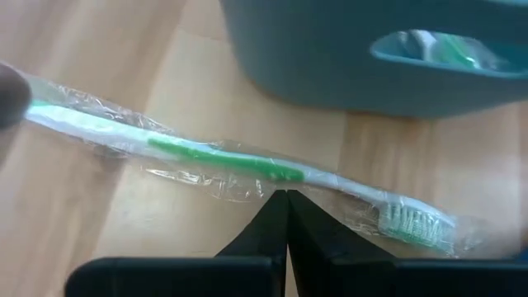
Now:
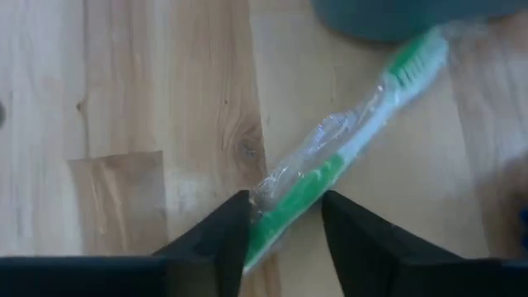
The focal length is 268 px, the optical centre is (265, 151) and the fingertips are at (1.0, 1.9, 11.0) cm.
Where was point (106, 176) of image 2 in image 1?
out of view
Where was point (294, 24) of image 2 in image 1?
[214, 53]
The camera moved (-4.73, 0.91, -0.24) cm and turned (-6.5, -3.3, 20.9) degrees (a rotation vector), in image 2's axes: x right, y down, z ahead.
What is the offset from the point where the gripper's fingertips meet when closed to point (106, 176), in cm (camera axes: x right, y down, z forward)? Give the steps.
Match in image 1: out of view, so can't triangulate
Depth by eye ≈ 11.2 cm
Right of the camera = (x - centre x) · depth / focal length = (106 - 265) · 11.2 / 268 = -6.6 cm
Down from the camera = (y - centre y) · depth / focal length = (176 - 151) · 11.2 / 268 = 1.0 cm
From the fingertips = (right, down, depth) - fingertips = (-6.6, 1.0, 11.2) - (1.0, 1.9, 11.0) = (-7.6, -0.9, 0.2) cm
Would closing now pinch that exact spot? no
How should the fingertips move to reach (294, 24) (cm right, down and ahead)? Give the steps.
Match in image 1: (214, 53)
Lens distortion: small
Corrected for the turn = (214, 53) rotated by (6.5, 3.3, -20.9) degrees = (190, 42)
Shift in x = 190 - 294 = -104 px
Pixels from centre = 190 - 265 = -75 px
Depth = (focal length · move right - pixels from centre · move ahead) / shift = (268 · (-4.73) - (-75) · (-0.24)) / (-104) = (-1267.64 - 18) / (-104) = -1285.64 / (-104) = 12.4 cm
Right of the camera = (x - centre x) · depth / focal length = (294 - 265) · 12.4 / 268 = 1.3 cm
Down from the camera = (y - centre y) · depth / focal length = (24 - 151) · 12.4 / 268 = -5.9 cm
From the fingertips = (right, down, depth) - fingertips = (1.3, -5.9, 12.4) - (1.0, 1.9, 11.0) = (0.3, -7.8, 1.4) cm
Would closing now pinch that exact spot? no
